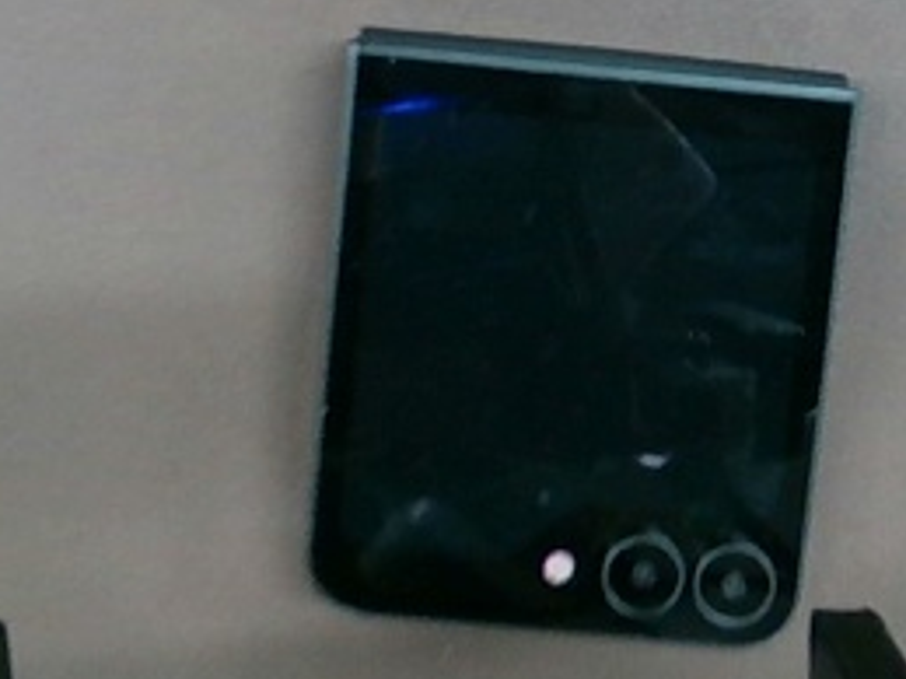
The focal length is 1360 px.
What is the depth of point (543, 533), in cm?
18.6
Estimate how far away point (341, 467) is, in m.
0.186
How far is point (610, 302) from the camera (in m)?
0.185
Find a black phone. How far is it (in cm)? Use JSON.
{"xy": [582, 299], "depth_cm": 18.5}
